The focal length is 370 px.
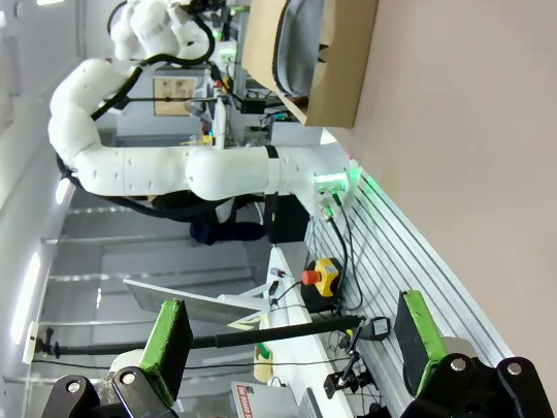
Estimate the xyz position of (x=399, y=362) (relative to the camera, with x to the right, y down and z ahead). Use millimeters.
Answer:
(256, 322, 718)

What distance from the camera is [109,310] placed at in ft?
11.176

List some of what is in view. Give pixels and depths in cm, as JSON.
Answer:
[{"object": "box", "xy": [336, 46], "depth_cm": 51.4}]

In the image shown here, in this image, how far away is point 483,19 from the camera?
314mm

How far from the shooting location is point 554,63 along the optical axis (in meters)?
0.244

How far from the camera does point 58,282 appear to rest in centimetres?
344.8

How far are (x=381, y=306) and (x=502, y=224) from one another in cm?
51.0

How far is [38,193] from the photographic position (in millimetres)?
3399

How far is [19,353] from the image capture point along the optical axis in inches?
96.45

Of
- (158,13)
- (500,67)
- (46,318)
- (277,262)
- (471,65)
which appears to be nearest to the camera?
(500,67)

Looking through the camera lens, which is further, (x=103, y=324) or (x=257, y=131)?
(x=103, y=324)

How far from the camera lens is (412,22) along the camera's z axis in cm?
42.7

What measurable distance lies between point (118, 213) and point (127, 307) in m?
1.385

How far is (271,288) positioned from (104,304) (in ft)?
9.608

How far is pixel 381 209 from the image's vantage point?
0.786 metres

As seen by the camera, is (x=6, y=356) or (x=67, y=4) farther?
(x=67, y=4)

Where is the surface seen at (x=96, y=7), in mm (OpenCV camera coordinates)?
(-2628, -2935, 4467)

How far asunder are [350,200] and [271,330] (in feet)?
1.291
